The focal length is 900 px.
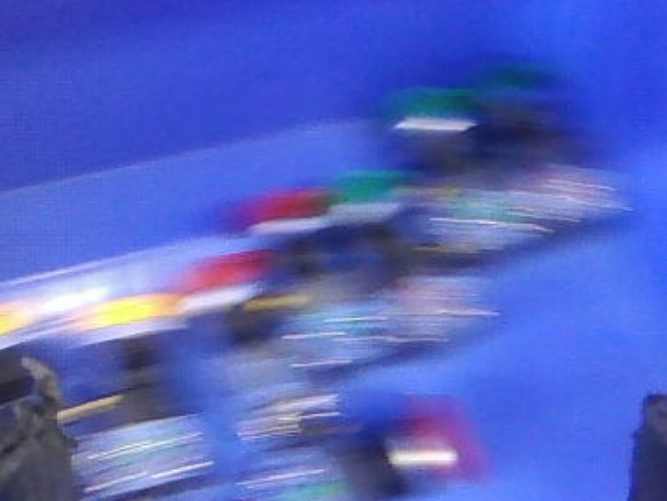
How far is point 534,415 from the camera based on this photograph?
14.62 inches

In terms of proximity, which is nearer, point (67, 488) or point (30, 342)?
point (67, 488)

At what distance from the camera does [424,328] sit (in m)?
0.359

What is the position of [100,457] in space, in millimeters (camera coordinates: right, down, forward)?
(-85, 76, 332)

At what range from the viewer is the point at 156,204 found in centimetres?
40.3

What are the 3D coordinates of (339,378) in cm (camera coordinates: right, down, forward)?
(0.2, 5.1, 36.5)

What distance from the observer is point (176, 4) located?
0.324 metres

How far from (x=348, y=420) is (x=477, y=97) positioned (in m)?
0.153

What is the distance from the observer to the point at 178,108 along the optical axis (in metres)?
0.378

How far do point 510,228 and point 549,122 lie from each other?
0.184 ft

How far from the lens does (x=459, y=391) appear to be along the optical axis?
1.231 ft

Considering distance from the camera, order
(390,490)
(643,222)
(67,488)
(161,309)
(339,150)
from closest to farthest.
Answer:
(67,488) < (390,490) < (161,309) < (643,222) < (339,150)

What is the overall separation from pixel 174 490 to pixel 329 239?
115mm

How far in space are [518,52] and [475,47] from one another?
2.2 cm

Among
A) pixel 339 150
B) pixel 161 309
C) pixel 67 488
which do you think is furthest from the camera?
pixel 339 150

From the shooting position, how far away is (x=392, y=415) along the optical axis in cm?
37.0

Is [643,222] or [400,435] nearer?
[400,435]

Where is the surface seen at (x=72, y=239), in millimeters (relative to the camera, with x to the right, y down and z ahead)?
(-113, -5, 394)

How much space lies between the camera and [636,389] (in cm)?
37.8

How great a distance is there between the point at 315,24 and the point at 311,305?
11.1 centimetres

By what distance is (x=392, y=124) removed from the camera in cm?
39.9

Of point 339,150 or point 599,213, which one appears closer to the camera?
point 599,213

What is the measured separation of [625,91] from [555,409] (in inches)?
5.21
